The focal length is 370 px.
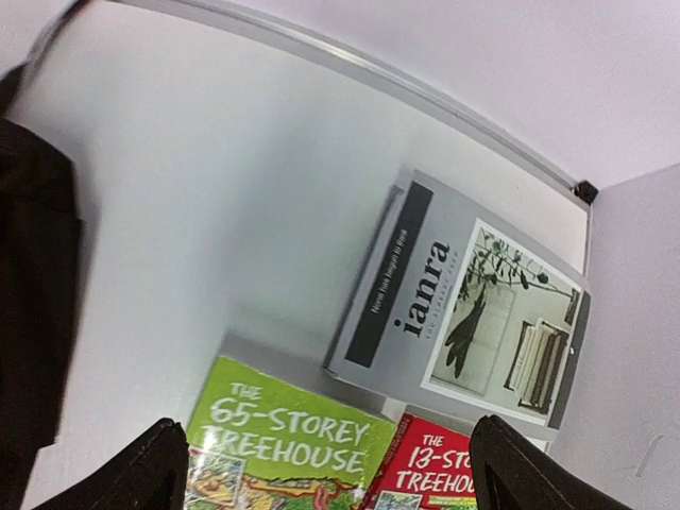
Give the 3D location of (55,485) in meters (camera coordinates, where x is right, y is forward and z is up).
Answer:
(-0.212, 0.185, -0.175)

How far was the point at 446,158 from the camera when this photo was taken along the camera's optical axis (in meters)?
0.314

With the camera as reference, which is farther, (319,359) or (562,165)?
(562,165)

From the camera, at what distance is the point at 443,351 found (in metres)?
0.239

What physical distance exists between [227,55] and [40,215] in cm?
19.6

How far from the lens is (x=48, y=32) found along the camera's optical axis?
227mm

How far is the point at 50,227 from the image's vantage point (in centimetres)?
19.2

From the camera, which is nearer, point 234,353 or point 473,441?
point 473,441

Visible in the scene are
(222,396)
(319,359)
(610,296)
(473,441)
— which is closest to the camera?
(473,441)

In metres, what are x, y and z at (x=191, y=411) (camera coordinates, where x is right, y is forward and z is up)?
(-0.098, 0.227, -0.109)

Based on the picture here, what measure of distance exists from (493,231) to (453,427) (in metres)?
0.159

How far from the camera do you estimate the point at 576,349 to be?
277 millimetres

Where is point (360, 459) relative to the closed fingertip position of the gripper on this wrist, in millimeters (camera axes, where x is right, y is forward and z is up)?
(17, 130, -88)

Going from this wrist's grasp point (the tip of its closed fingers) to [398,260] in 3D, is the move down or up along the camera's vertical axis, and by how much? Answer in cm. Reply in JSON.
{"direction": "up", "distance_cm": 4.8}

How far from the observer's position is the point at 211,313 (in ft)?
0.794

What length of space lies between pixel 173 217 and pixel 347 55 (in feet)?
0.727

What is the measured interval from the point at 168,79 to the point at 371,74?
0.185 m

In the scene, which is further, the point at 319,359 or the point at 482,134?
the point at 482,134

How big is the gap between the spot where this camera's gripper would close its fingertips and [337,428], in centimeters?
14.7

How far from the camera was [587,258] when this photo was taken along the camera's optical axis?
36.6 centimetres

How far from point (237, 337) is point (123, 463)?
17.8 centimetres

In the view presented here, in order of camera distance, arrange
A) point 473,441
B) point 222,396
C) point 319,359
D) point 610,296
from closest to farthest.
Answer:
point 473,441 → point 222,396 → point 319,359 → point 610,296

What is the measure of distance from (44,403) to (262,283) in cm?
18.7

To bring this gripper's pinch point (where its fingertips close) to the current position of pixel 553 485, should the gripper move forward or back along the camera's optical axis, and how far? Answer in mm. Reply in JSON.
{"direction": "back", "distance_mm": 43}

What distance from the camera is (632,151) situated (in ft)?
0.972

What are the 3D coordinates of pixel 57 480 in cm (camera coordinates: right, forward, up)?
(-20.9, 18.7, -17.1)

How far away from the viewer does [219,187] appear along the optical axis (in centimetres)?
25.5
